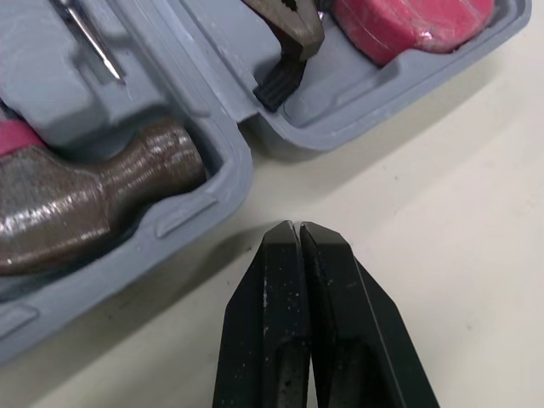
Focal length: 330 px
> Quick one: depth of the hammer at x=85, y=195?
a) 7 cm
b) 4 cm
a
> what's the gap in depth from the surface at x=195, y=118 to the surface at x=498, y=212
a) 14 cm
b) 7 cm
c) 2 cm
d) 4 cm
d
> What's the range from the camera to the surface at x=36, y=107?
a) 4 cm
b) 8 cm
b
> Guess how far the surface at x=361, y=217 is from the lens.
a) 7 cm
b) 11 cm
b
> The surface at x=278, y=31 and the surface at x=25, y=183: which is further from the camera?
a) the surface at x=278, y=31
b) the surface at x=25, y=183
a
> The surface at x=86, y=75 is how far from the camera?
a) 26 cm
b) 8 cm
c) 45 cm
d) 15 cm
b
